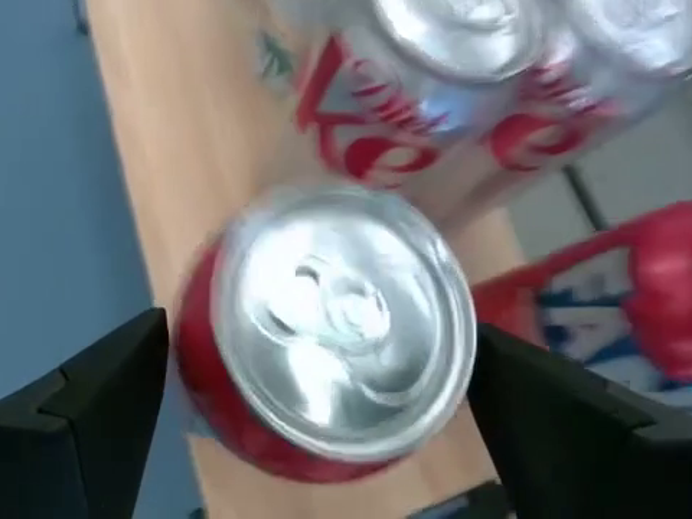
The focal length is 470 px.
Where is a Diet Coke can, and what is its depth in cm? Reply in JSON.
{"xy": [414, 64], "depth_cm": 12.3}
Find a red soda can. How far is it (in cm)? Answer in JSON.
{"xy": [325, 332], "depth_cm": 7.7}
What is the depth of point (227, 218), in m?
0.22
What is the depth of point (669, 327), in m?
0.13
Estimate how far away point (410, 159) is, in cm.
14.5
